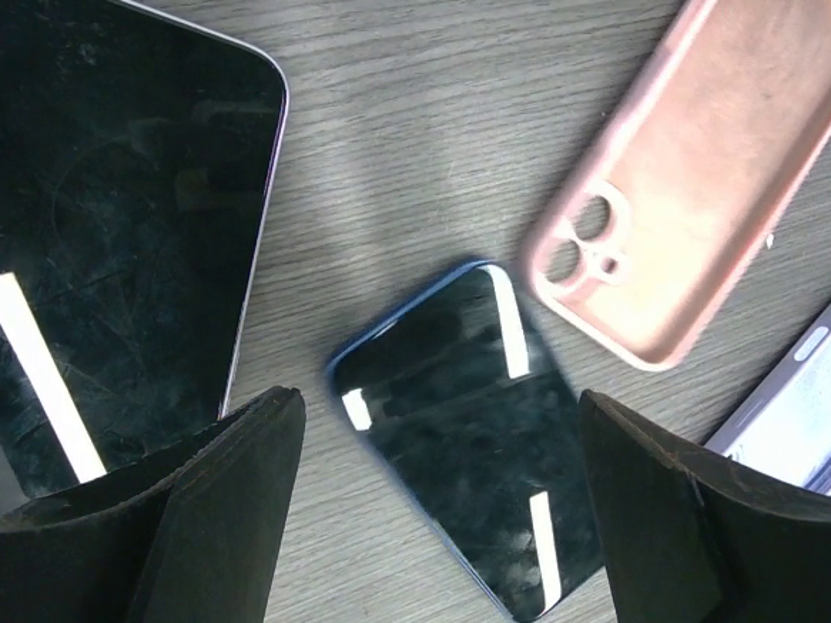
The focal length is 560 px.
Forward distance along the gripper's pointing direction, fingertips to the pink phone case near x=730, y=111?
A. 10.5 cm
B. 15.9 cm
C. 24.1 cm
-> A. 10.5 cm
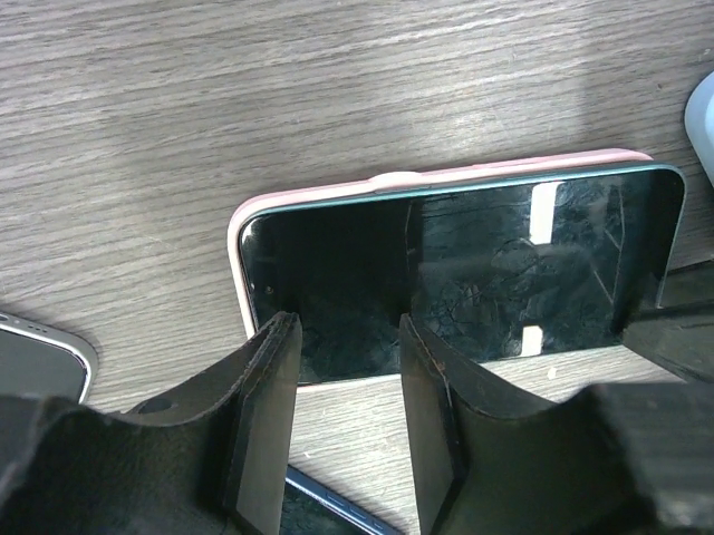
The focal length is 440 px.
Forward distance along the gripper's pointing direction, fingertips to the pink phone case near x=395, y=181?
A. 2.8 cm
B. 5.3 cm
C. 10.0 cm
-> A. 2.8 cm
